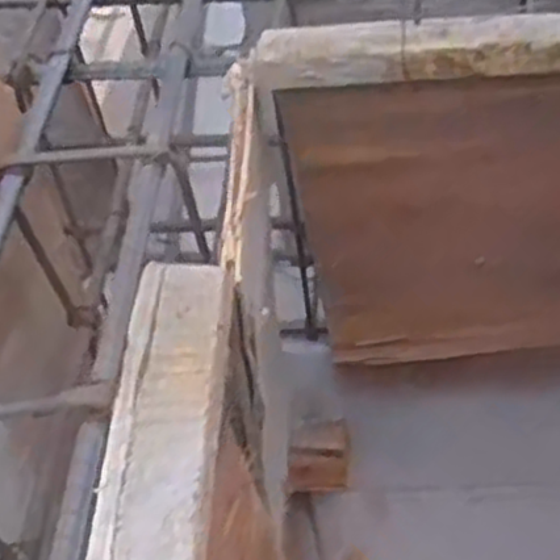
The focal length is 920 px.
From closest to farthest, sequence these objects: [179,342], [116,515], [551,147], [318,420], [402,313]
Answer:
[116,515]
[179,342]
[551,147]
[402,313]
[318,420]

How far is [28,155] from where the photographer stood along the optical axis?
1.566ft

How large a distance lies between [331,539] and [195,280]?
1.871ft

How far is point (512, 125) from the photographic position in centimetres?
54.4

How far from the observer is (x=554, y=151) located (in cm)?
55.5

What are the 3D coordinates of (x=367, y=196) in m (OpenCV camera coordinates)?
(0.056, -0.053, 0.585)

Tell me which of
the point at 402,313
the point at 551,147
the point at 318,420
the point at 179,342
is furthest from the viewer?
the point at 318,420

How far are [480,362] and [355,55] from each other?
0.278m

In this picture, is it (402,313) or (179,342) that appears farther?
(402,313)

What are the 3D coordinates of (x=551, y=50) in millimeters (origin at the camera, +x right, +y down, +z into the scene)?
(140, -119, 467)

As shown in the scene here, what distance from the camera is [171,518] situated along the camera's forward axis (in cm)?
31.0

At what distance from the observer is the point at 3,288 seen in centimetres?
53.8

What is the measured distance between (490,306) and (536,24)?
0.217 m

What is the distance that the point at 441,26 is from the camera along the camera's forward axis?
0.488 meters

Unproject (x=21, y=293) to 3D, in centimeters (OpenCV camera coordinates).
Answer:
(-14.6, 0.9, 55.8)

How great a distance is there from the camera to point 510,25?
0.477m

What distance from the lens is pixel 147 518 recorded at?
0.313m

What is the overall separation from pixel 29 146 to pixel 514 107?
10.34 inches

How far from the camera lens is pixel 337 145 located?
556 millimetres

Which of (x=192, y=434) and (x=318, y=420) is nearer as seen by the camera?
(x=192, y=434)

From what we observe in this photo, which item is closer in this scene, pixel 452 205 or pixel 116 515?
pixel 116 515

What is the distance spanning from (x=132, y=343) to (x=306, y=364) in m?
0.359

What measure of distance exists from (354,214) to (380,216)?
1.7cm
